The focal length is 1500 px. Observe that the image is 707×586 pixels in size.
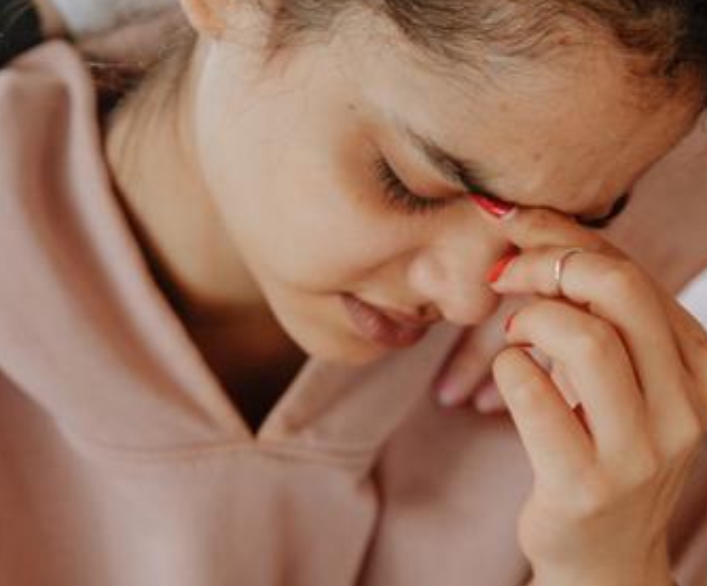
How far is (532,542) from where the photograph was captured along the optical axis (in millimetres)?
815

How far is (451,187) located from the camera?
720 mm

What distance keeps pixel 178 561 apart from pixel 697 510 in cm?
35

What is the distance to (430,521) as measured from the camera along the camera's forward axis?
967 millimetres

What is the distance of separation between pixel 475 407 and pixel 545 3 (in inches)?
15.4

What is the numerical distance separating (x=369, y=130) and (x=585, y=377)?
0.16 metres

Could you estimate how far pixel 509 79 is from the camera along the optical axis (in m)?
0.68

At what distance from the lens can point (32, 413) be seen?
2.92 ft

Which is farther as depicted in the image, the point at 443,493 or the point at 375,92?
the point at 443,493

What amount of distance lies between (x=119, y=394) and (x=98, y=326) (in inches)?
1.6

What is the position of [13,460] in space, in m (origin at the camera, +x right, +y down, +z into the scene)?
(-0.20, 0.10, 0.88)

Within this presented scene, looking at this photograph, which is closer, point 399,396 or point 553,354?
point 553,354

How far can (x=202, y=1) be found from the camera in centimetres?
75

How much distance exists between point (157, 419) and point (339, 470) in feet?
0.41

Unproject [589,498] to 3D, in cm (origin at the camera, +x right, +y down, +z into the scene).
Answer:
(12, 10, 76)

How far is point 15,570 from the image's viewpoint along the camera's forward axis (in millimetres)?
879

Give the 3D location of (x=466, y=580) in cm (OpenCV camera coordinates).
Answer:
(7, 18, 96)

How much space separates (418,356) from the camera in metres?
0.94

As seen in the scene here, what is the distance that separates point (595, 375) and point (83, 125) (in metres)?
0.34

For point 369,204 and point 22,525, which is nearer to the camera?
point 369,204

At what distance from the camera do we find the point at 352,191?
0.73 meters
